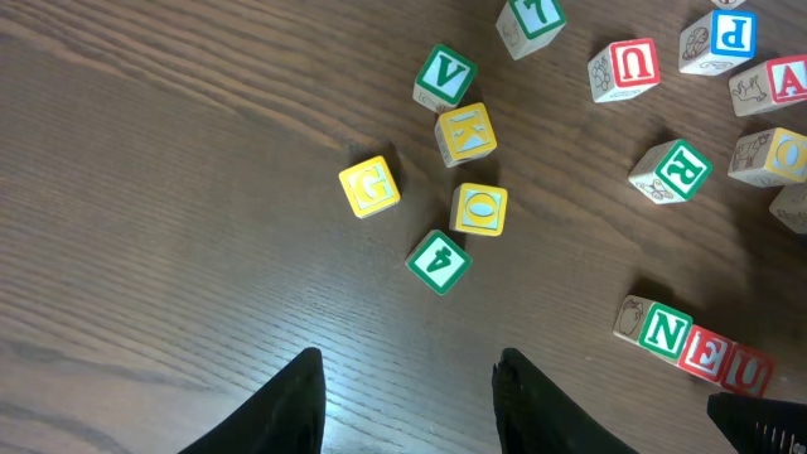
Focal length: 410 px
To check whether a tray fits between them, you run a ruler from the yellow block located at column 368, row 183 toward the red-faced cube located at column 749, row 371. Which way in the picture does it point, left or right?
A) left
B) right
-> B
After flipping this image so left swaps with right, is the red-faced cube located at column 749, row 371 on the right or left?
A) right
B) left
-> B
